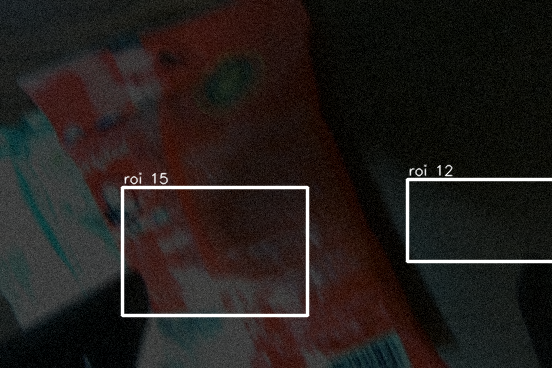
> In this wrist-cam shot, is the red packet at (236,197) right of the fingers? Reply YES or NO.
NO
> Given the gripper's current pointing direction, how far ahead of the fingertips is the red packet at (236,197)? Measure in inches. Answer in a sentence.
The red packet at (236,197) lies ahead of the gripper tips, along the gripper axis, by 1.5 inches.
